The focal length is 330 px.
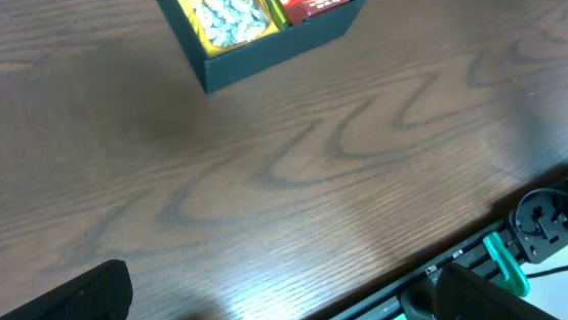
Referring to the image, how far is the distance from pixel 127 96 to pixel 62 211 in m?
0.143

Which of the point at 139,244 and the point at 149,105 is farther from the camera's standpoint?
the point at 149,105

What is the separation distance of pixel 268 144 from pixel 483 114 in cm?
31.1

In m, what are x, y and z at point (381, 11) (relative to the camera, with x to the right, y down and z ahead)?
(0.139, -0.211, 0.474)

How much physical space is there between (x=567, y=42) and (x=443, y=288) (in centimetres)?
63.6

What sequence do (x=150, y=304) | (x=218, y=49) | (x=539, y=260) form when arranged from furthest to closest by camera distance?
(x=539, y=260)
(x=218, y=49)
(x=150, y=304)

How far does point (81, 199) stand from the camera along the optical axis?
35.1 cm

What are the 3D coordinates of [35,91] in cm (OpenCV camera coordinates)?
(-27.8, -7.6, 36.5)

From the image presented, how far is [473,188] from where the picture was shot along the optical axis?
44.1 centimetres

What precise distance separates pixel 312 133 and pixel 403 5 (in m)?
0.246

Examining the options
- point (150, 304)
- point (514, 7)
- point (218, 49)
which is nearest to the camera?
point (150, 304)

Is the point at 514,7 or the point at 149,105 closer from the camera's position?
the point at 149,105

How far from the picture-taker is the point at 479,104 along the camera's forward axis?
0.472m

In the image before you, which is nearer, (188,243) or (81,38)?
(188,243)

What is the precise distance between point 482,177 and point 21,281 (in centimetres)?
55.2

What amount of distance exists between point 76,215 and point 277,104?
257 mm

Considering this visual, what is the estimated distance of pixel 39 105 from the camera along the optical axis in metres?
0.363

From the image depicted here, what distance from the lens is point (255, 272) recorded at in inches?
14.51

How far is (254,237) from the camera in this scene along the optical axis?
0.376 meters

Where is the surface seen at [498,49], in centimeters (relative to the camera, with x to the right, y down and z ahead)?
(32.2, -16.6, 50.0)

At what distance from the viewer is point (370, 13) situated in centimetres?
47.0

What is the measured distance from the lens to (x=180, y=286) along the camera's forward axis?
351mm

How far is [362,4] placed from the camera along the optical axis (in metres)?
0.386
